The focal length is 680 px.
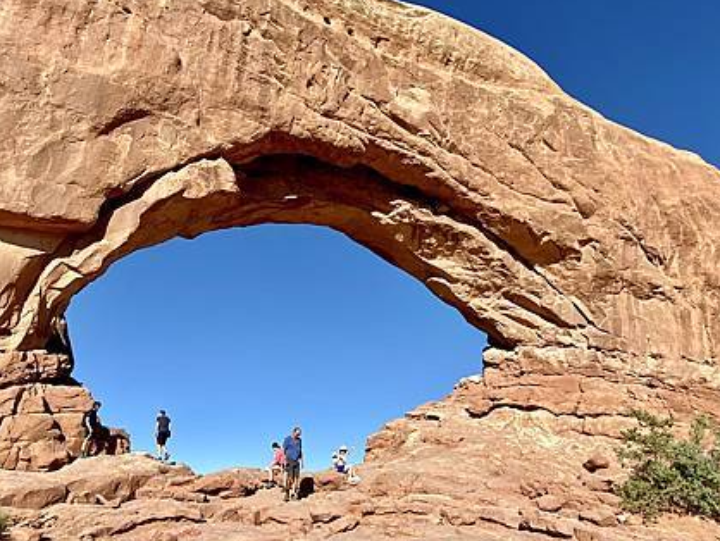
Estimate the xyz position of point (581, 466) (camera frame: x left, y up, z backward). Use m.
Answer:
(-5.93, -5.27, -18.75)

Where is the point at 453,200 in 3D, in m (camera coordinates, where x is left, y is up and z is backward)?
(-2.93, 2.20, -21.58)

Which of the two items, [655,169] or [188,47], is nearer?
[188,47]

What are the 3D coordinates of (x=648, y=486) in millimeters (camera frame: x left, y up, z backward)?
(-6044, -4549, -14749)

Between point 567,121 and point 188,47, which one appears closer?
point 188,47

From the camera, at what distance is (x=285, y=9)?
18035 millimetres

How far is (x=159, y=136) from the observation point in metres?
15.7

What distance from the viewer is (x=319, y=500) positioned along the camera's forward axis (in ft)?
43.7

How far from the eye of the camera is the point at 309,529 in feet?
37.1

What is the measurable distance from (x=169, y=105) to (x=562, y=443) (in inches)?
560

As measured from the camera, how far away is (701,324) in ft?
78.7

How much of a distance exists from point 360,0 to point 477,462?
44.1 feet

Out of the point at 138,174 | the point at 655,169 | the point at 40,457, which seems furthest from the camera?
the point at 655,169

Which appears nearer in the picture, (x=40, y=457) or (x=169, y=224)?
(x=40, y=457)

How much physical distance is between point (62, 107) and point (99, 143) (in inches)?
41.6

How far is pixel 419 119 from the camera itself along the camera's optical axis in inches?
796

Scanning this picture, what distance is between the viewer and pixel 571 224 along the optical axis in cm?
2262

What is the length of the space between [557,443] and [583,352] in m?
3.46

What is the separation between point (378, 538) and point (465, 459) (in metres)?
7.16

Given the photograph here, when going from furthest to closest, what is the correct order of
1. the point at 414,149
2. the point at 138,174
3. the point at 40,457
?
the point at 414,149, the point at 138,174, the point at 40,457

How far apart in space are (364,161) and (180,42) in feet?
21.2

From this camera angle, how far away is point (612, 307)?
23.0 meters

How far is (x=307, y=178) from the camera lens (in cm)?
2068
